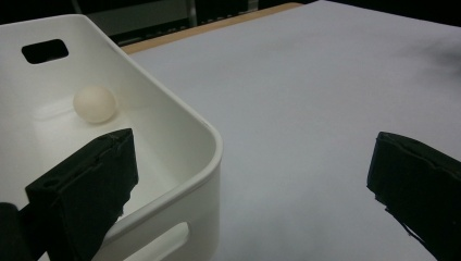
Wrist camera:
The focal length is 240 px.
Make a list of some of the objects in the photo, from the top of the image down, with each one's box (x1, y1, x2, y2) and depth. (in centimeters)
- white plastic bin: [0, 15, 223, 261], 8.6 cm
- white ball: [73, 86, 116, 123], 25.1 cm

